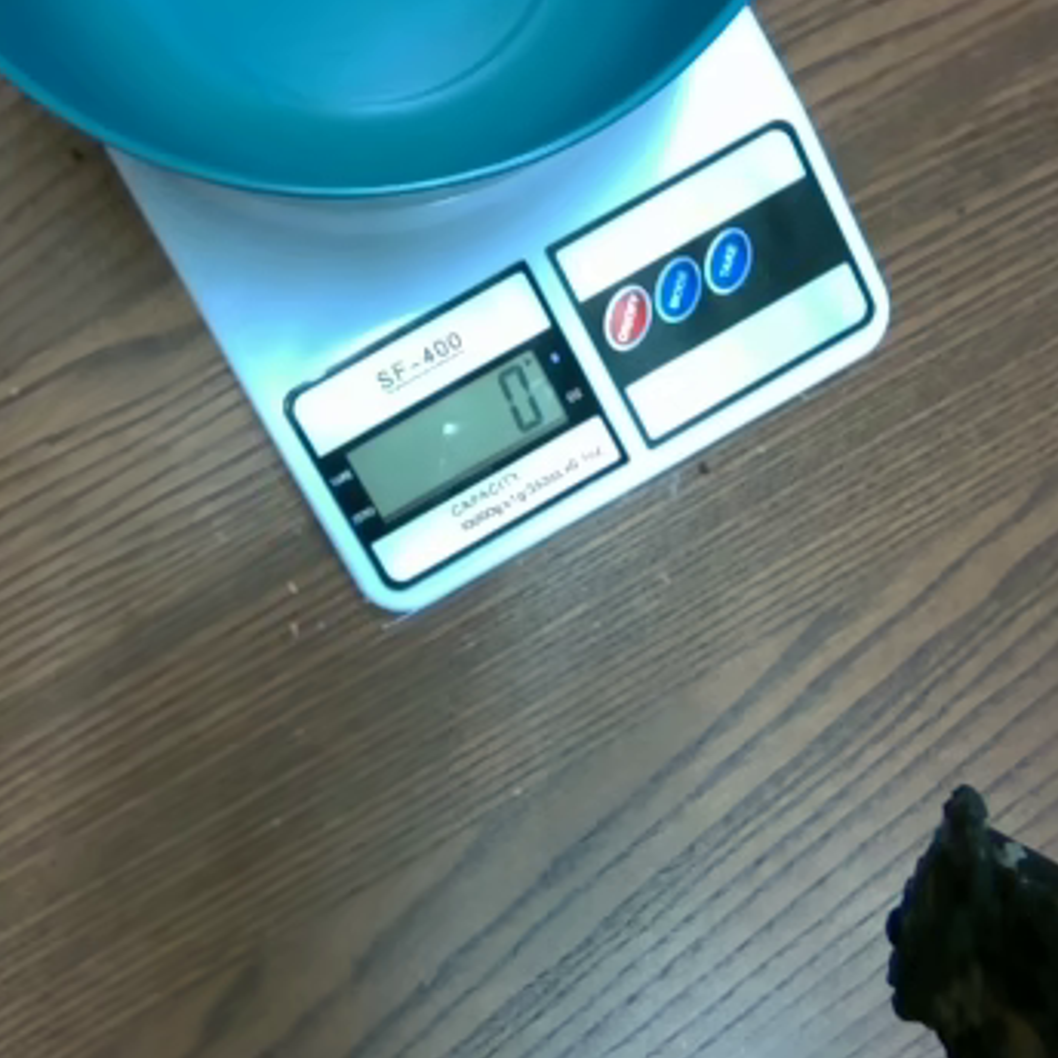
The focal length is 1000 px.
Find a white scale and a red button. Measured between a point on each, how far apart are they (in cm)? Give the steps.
White scale: at (499, 339), depth: about 24.1 cm
Red button: at (628, 312), depth: about 24.3 cm
Gap across the image: about 3.2 cm
Depth gap = 24.3 - 24.1 = 0.2 cm
Total distance = sqrt(gap across the image^2 + depth gap^2) = sqrt(3.2^2 + 0.2^2) = 3.2 cm
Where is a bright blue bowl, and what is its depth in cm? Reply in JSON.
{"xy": [287, 75], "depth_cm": 22.1}
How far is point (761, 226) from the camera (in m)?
0.244
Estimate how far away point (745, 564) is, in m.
0.265
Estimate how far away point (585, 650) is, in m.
0.263
